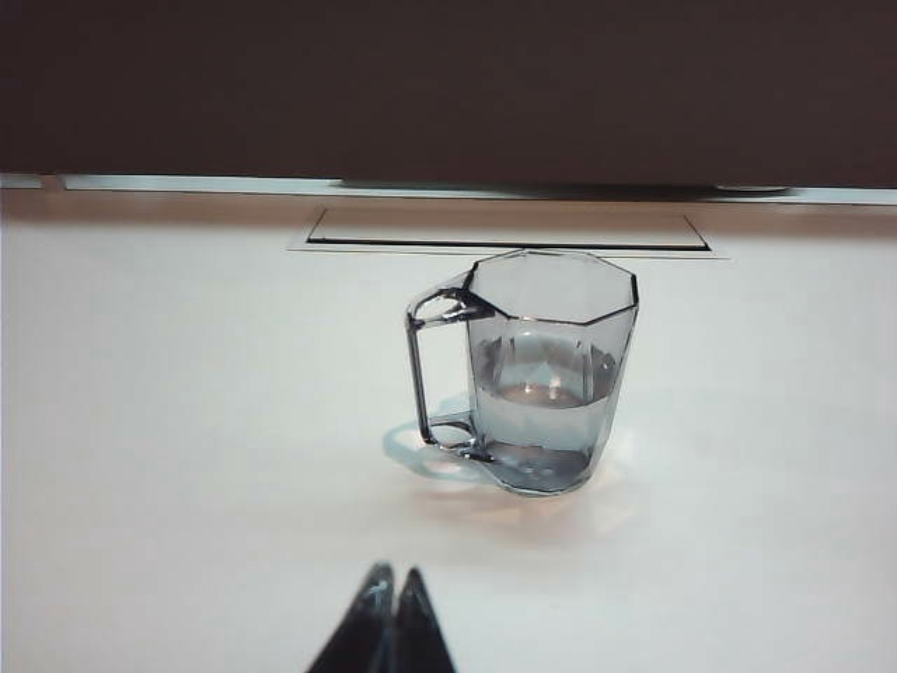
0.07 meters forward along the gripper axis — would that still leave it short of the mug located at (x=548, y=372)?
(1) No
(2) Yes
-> 2
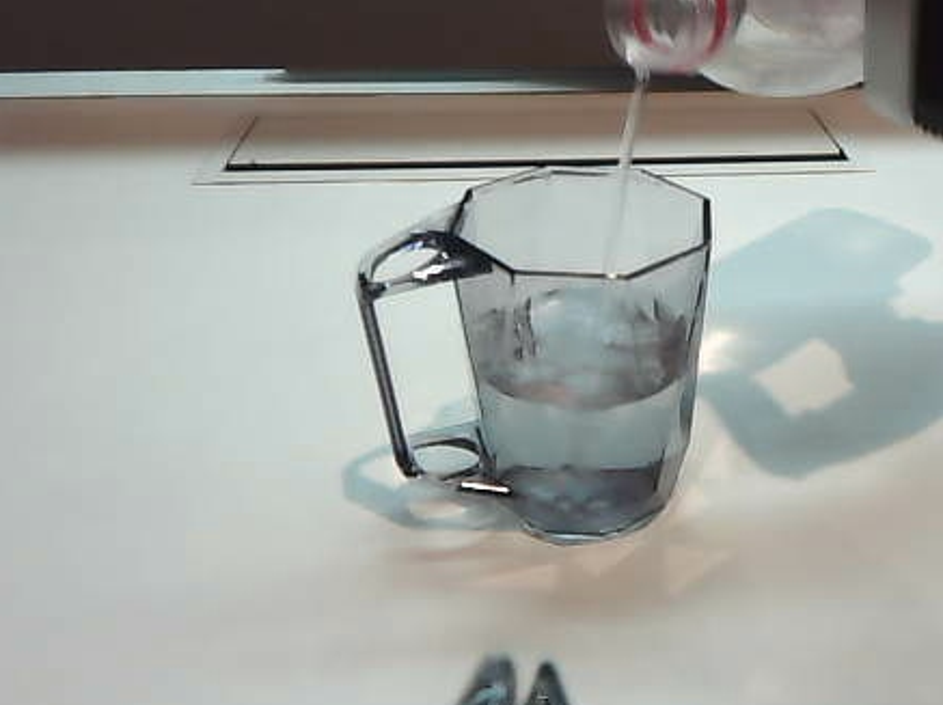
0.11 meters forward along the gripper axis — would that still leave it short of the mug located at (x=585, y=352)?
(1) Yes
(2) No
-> 1
